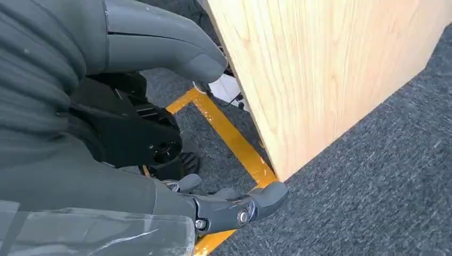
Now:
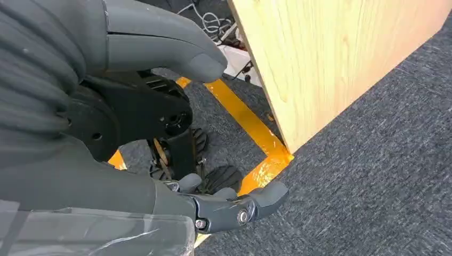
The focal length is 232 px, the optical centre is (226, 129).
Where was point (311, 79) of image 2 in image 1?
[300, 112]
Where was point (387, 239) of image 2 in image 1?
out of view
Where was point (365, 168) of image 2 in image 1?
[354, 201]
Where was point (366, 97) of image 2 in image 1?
[355, 130]
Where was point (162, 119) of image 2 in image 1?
[151, 146]
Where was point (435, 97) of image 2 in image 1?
[421, 133]
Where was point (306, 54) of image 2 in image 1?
[295, 89]
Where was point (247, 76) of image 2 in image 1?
[241, 103]
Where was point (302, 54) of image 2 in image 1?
[291, 89]
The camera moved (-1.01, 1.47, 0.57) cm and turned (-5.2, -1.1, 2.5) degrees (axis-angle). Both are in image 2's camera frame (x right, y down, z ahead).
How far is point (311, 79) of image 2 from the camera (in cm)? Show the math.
Match in image 1: (300, 112)
Lens distortion: small
Corrected for the turn = (300, 112) rotated by (5.2, 1.1, -2.5) degrees = (305, 87)
Parallax in y = 87 - 79 = 8 px, too small to triangulate
Depth by eye: about 44.8 cm
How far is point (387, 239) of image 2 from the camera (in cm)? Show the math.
Match in image 1: out of view, so can't triangulate
Depth by eye: about 49.5 cm
